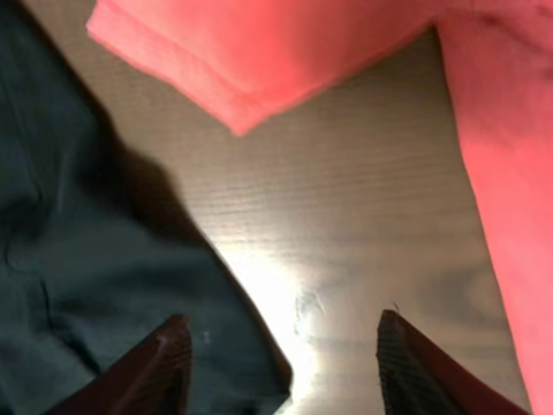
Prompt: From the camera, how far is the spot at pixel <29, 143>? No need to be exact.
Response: Estimated at 21 cm.

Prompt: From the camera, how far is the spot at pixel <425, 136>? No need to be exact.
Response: Estimated at 20 cm.

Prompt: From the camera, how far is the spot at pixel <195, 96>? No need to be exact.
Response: Estimated at 20 cm.

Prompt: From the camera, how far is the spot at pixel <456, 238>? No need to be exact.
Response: Estimated at 21 cm.

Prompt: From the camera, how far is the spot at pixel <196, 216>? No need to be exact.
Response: Estimated at 22 cm.

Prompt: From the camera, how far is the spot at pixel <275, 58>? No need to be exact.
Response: Estimated at 20 cm.

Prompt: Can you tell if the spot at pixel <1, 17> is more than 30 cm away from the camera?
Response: no

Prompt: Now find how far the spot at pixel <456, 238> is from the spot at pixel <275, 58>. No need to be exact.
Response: Around 14 cm, point to point.

